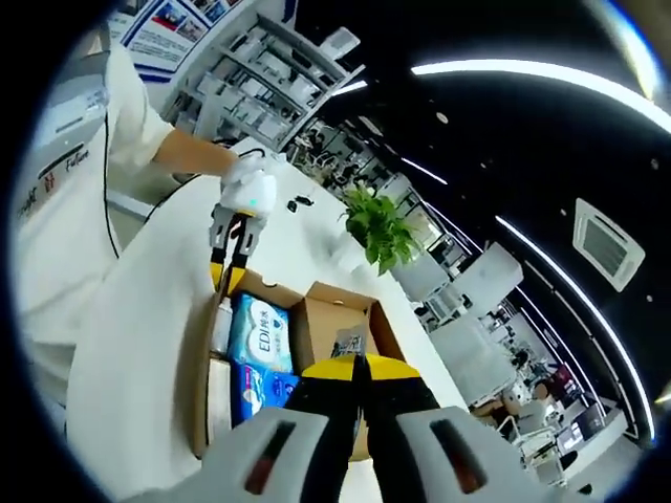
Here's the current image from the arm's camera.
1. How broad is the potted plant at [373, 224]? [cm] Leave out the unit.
19.1
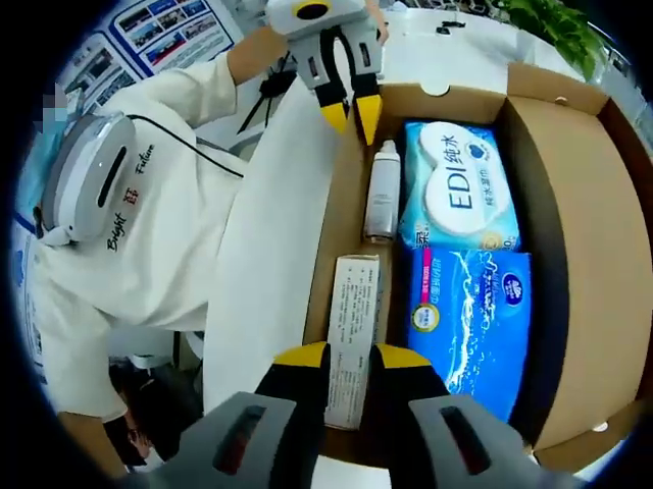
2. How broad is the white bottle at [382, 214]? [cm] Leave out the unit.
2.7
